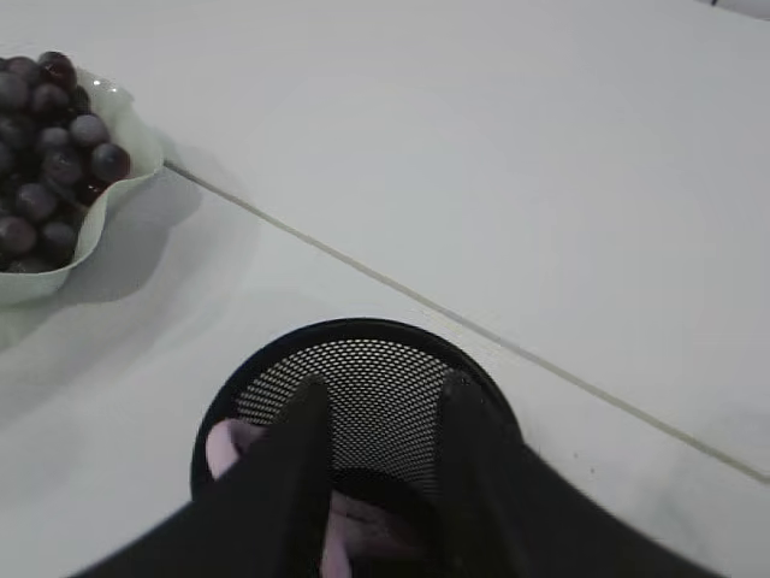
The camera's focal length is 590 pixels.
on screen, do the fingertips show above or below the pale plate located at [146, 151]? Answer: below
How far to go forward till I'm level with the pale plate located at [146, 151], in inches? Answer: 8.5
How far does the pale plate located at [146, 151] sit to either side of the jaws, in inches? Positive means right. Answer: -4.8
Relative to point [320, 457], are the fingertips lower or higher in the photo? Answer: higher
